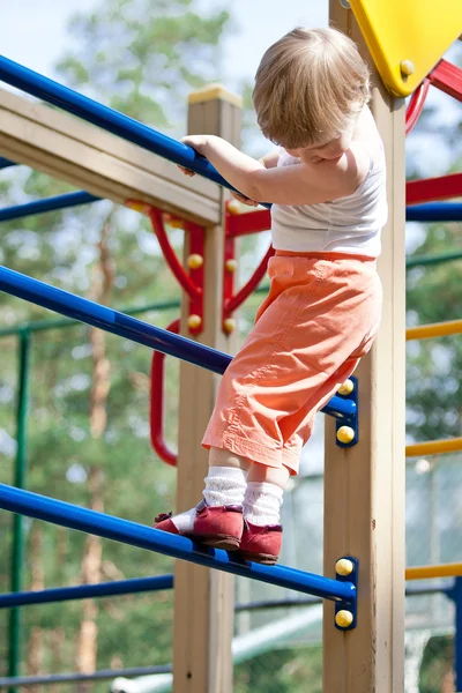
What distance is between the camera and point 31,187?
24.6 meters

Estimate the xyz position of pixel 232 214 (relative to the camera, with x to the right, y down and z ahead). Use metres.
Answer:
(0.00, -0.31, 5.18)

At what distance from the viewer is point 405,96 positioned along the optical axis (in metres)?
3.56

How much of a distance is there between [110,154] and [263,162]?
1.62 m

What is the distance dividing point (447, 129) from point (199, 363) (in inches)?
880

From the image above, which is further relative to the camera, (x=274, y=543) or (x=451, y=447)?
(x=451, y=447)

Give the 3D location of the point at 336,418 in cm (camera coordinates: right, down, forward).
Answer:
(16, 11, 342)

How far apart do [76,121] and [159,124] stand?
20527mm

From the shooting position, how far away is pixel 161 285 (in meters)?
25.3

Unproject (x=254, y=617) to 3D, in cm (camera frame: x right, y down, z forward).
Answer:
(17, 197, 1596)

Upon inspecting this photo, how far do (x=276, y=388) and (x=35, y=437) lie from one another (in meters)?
19.8

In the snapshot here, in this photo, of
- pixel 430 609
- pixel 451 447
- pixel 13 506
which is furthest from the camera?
pixel 430 609

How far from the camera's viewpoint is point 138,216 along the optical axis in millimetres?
25117

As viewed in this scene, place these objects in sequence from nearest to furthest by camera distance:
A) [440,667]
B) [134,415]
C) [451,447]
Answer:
[451,447] → [440,667] → [134,415]

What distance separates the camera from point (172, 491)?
25.6 meters

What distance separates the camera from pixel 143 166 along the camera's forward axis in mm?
4812

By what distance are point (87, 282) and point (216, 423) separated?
72.6 ft

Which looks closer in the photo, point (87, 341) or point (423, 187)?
point (423, 187)

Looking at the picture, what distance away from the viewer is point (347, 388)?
3412 mm

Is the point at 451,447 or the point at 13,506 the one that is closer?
the point at 13,506

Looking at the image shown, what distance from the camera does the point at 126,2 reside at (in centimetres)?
2700

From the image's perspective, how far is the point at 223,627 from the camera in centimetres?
485

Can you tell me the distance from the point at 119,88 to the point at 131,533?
912 inches
